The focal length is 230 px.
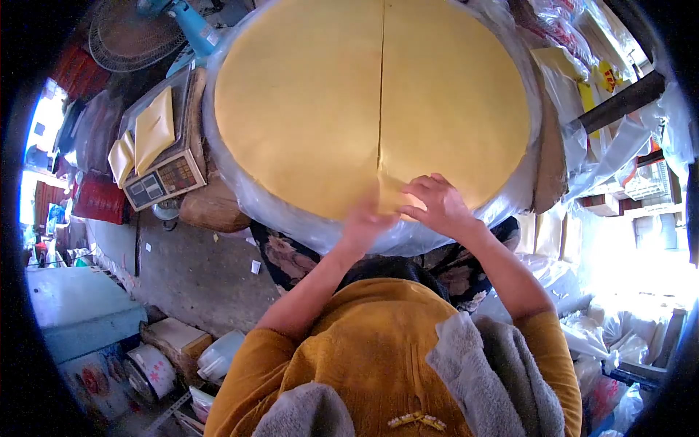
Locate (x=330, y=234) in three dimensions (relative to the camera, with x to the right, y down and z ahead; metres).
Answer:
(-0.062, 0.037, 0.418)

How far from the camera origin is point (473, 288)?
472mm

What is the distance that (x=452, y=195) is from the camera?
322 mm

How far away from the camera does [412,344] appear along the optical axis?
0.251 m

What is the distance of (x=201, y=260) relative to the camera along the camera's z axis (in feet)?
2.695

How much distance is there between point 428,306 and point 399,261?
0.170 m

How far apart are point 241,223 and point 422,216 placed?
14.85 inches

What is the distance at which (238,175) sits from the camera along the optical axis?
0.405 meters

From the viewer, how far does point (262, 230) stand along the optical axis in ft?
1.543

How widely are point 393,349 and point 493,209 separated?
35.8 cm

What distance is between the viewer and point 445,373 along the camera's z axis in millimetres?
179

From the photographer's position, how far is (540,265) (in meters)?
0.651

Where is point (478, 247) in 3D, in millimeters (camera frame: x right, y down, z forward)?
(175, 50, 305)

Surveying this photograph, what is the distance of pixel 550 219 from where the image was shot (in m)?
0.609

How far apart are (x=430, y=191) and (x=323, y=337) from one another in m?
0.257

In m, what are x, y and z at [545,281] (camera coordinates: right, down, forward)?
(0.766, 0.283, 0.680)

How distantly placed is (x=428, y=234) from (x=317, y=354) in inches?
13.38
